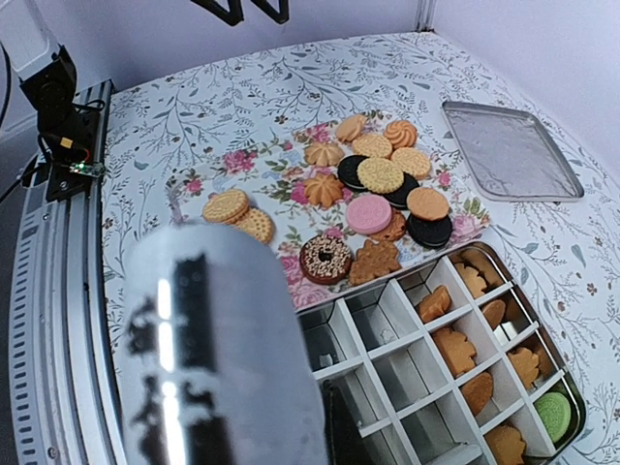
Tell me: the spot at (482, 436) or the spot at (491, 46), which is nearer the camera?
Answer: spot at (482, 436)
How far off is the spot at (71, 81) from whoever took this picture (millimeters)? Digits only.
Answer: 302
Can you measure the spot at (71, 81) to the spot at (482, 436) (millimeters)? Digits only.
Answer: 533
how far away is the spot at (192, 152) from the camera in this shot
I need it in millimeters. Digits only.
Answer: 385
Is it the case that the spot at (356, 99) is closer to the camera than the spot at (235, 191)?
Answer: no
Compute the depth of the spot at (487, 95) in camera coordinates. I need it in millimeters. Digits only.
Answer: 482
